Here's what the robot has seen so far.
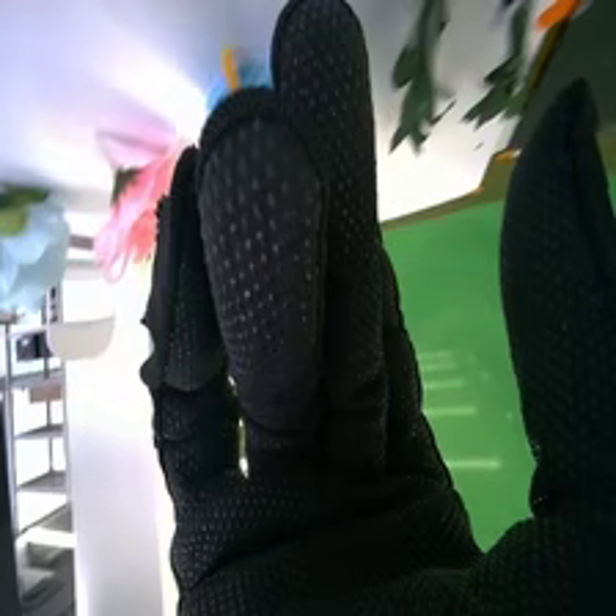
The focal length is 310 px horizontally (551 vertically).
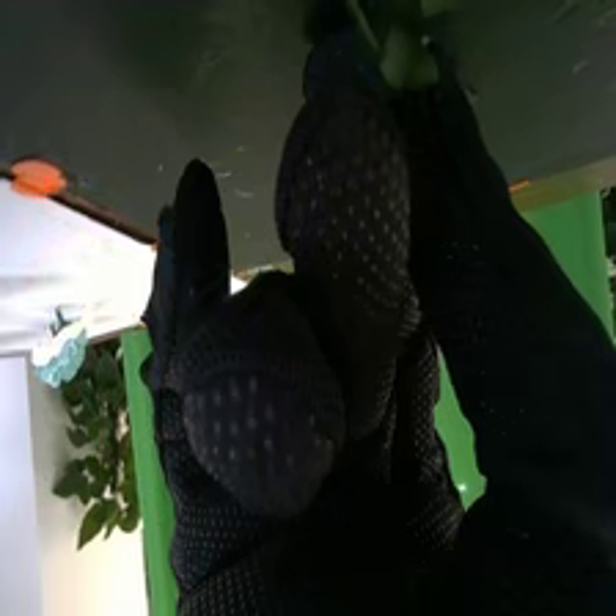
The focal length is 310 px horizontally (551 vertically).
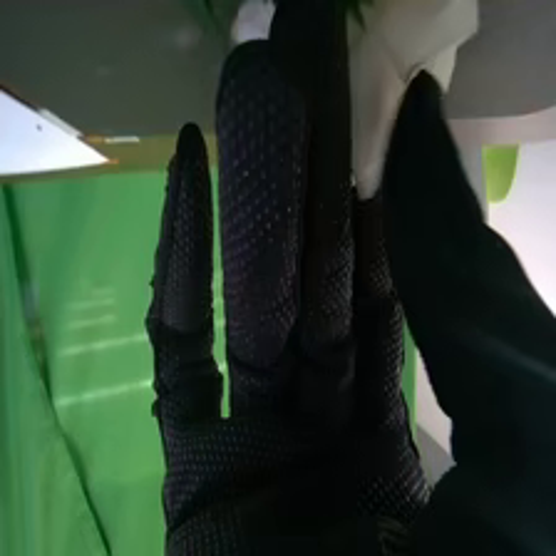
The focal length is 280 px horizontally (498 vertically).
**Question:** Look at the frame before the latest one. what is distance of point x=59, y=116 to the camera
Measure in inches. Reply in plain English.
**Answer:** In camera coordinates, point x=59, y=116 has a depth of 3.8 inches.

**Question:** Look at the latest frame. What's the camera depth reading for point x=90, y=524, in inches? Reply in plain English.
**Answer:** Point x=90, y=524 sits 45.7 inches from the camera.

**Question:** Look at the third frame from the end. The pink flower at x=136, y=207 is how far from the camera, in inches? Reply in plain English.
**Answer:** The depth at the pink flower at x=136, y=207 is 5.4 inches.

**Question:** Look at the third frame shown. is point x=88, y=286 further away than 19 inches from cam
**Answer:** yes

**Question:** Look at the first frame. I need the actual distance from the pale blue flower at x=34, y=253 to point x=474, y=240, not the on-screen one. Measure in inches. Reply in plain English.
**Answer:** The real-world distance between the pale blue flower at x=34, y=253 and point x=474, y=240 is approximately 46.8 inches.

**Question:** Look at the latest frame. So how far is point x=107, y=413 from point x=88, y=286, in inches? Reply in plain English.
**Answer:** From point x=107, y=413 to point x=88, y=286 it is 12.0 inches.

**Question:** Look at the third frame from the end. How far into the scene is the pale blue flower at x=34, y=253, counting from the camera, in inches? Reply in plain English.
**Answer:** The camera sees the pale blue flower at x=34, y=253 at a depth of 6.3 inches.

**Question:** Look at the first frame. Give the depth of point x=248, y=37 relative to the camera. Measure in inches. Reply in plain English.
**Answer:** In camera coordinates, point x=248, y=37 has a depth of 4.2 inches.

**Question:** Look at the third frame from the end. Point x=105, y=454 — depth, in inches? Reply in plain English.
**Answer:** The camera's distance to point x=105, y=454 comes out to 120.0 inches.

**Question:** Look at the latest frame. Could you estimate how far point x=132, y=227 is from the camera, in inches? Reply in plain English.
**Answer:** The camera sees point x=132, y=227 at a depth of 44.0 inches.

